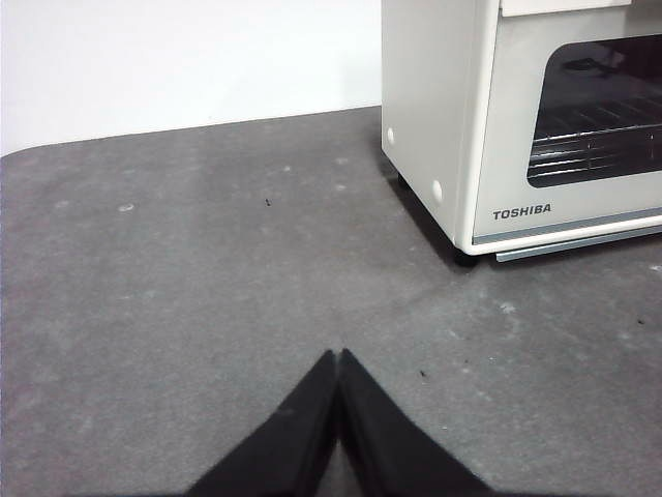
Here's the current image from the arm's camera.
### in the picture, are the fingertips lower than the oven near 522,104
yes

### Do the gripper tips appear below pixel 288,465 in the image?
no

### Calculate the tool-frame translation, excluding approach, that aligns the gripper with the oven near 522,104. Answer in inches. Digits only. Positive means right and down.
[4.2, -2.1]

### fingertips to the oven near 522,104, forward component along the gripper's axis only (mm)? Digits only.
183

